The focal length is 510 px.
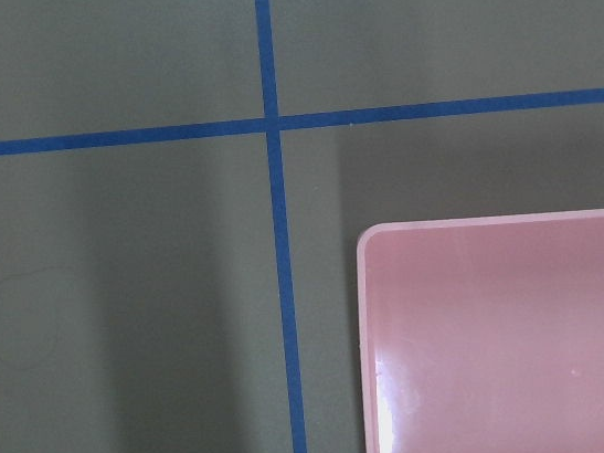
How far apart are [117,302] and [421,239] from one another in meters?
0.225

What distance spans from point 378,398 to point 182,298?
160 millimetres

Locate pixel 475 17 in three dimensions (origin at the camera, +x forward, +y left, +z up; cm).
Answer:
(35.9, -12.3, 14.9)

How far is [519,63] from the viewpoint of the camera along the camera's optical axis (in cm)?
36.1

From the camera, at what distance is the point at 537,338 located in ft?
1.216

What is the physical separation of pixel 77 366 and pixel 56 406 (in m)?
0.034

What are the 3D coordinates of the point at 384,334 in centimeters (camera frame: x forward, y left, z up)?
(37.1, -6.0, -7.8)

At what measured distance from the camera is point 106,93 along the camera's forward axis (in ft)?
1.198

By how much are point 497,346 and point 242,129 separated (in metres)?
0.242

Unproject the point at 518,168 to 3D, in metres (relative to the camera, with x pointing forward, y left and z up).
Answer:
(0.365, -0.155, 0.042)

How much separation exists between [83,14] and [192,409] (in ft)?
0.971

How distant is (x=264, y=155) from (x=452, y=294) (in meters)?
0.169

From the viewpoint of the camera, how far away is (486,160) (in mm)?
365

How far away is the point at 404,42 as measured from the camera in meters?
0.361

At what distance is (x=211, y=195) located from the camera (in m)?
0.369

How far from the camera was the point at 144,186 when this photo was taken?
36.9cm

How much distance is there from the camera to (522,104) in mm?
362

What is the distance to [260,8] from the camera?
1.182 ft
